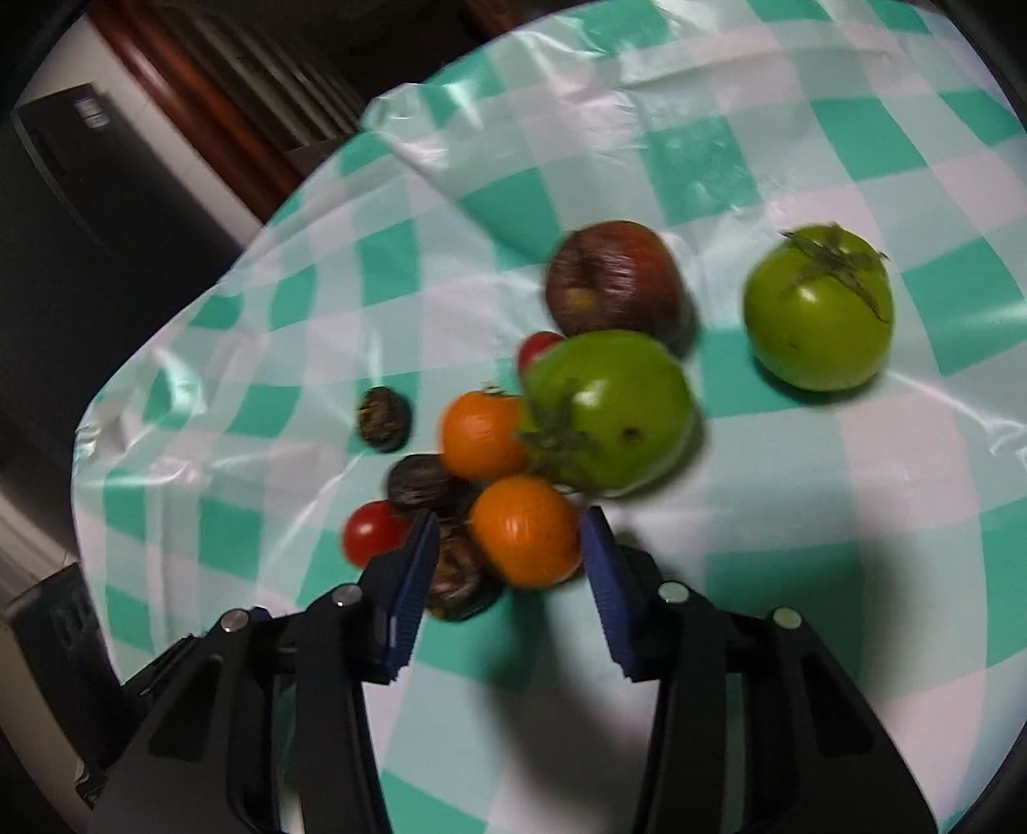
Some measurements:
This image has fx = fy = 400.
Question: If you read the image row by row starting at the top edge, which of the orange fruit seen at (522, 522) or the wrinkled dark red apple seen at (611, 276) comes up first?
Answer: the wrinkled dark red apple

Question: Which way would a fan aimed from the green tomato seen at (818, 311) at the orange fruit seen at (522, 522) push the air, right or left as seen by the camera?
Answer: left

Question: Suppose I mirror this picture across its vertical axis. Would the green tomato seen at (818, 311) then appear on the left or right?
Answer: left

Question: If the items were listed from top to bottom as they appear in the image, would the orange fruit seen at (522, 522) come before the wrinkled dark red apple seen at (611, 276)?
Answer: no

